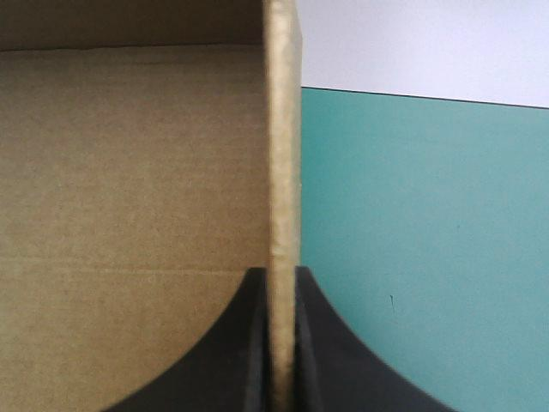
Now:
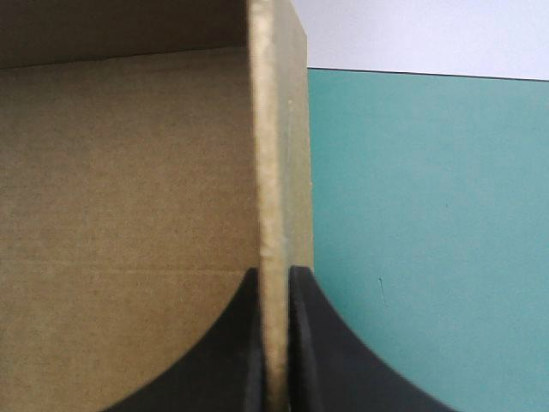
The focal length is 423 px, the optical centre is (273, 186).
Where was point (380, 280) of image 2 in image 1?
[386, 293]
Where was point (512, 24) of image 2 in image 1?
[523, 52]
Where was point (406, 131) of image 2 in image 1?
[416, 151]
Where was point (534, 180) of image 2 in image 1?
[540, 203]
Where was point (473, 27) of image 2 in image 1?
[486, 53]
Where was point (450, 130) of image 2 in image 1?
[460, 151]
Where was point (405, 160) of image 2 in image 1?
[414, 178]
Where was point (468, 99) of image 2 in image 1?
[478, 123]
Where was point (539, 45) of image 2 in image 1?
out of view
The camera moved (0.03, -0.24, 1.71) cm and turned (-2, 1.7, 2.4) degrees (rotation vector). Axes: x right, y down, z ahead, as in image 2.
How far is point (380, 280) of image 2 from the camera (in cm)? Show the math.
In image 1: (386, 293)
Lens distortion: small
Corrected for the turn = (386, 293) rotated by (2, -1.7, -2.4) degrees = (376, 272)
Shift in y = 272 − 280 = -8 px, too small to triangulate
Estimated depth ≈ 35.8 cm
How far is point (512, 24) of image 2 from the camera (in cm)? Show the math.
In image 1: (523, 52)
Lens distortion: small
Corrected for the turn = (523, 52) rotated by (2, -1.7, -2.4) degrees = (503, 28)
Shift in x = 503 − 512 = -9 px, too small to triangulate
Estimated depth ≈ 41.9 cm
